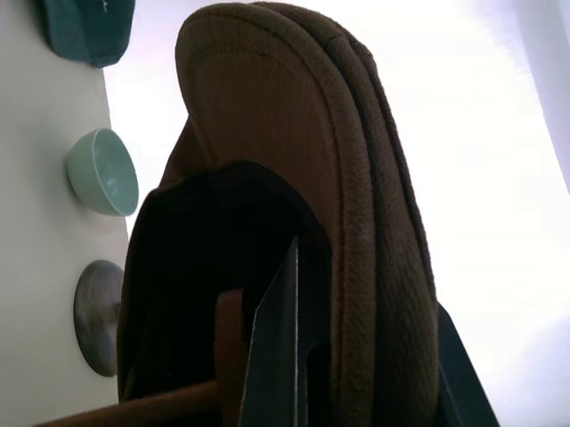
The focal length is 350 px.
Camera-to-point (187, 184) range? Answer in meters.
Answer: 0.142 m or so.
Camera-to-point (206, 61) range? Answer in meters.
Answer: Its depth is about 0.102 m.
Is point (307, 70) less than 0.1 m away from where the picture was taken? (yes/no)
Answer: yes
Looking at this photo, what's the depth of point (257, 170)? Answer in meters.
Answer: Approximately 0.120 m.
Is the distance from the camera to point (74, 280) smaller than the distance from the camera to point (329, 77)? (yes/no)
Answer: no
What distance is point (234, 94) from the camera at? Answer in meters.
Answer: Roughly 0.101 m from the viewpoint.
